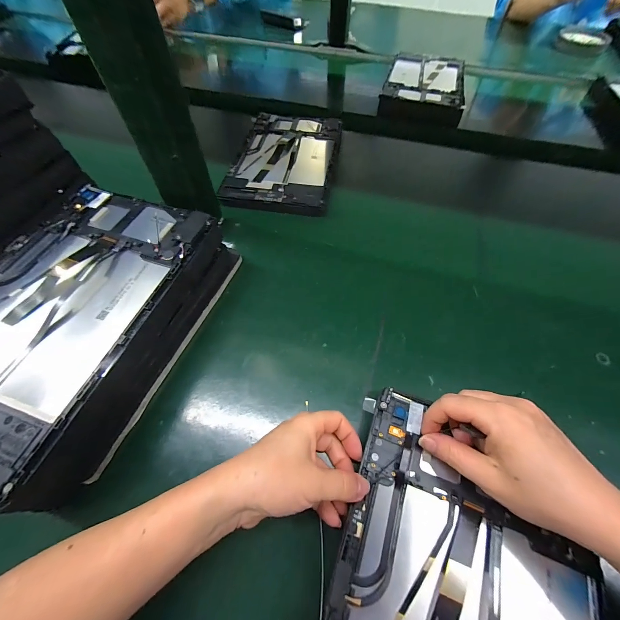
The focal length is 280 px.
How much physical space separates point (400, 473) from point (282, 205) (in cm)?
32.8

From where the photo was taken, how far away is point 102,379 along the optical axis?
0.192 m

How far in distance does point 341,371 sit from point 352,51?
85.4cm

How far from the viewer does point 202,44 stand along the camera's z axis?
795mm

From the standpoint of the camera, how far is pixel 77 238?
254 millimetres

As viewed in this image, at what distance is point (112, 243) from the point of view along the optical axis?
249 mm

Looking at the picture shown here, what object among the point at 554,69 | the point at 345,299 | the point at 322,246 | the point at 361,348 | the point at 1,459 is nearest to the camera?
the point at 1,459

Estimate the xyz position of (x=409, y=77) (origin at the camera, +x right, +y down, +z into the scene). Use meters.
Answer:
(0.202, -0.474, 0.561)

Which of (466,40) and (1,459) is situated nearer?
(1,459)

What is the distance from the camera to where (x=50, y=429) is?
17.0 cm

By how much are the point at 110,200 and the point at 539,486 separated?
403 mm

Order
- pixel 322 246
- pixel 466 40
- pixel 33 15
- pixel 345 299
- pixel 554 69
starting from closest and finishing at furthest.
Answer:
pixel 345 299, pixel 322 246, pixel 466 40, pixel 554 69, pixel 33 15

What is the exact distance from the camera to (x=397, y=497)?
19.0 cm

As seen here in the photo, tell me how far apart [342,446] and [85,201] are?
332 mm

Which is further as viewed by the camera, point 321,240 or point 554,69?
point 554,69

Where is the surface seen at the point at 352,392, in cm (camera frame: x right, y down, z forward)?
(3.9, 7.4, 25.0)

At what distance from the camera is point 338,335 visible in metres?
0.280

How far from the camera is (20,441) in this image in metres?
0.165

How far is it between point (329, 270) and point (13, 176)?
1.078 ft

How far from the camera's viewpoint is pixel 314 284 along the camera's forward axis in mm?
315

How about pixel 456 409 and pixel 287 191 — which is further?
pixel 287 191

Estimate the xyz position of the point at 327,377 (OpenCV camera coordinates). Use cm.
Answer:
(1.7, 6.3, 25.9)

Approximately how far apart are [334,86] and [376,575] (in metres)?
0.985
